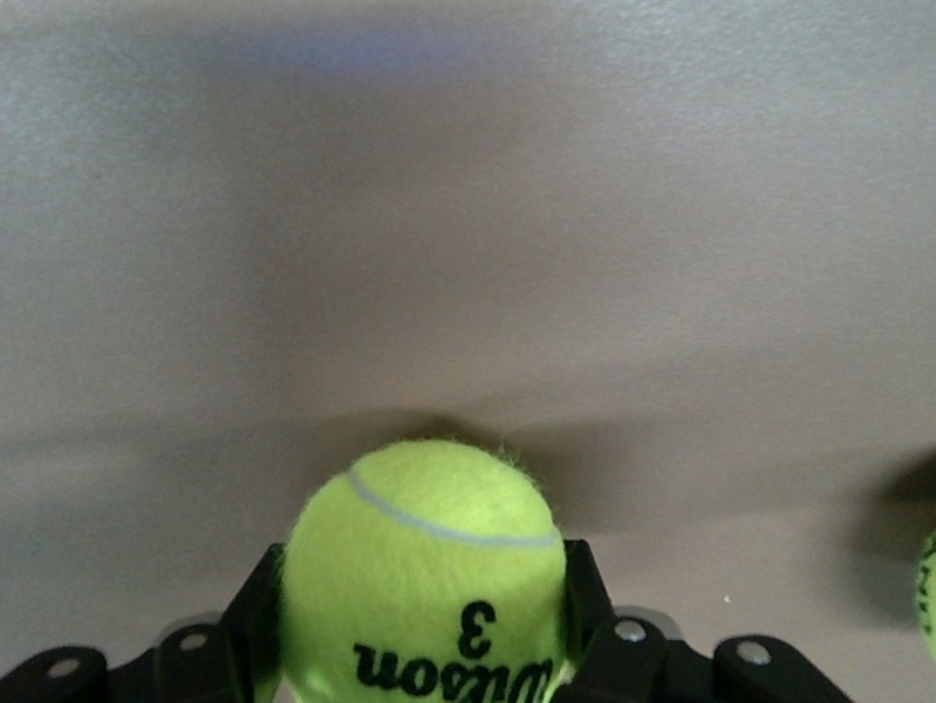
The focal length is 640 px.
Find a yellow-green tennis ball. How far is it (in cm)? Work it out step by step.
Location: (424, 561)
Edge pixels: (282, 586), (564, 586)
Size in pixels = 564 - 282 = 282 px
Real size ~ 5.5 cm
Distance from the camera = focal length * real size / size in pixels = 640 * 5.5 / 282 = 12.5 cm
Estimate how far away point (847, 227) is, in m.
0.141
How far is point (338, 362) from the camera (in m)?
0.156
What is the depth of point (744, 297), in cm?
14.8
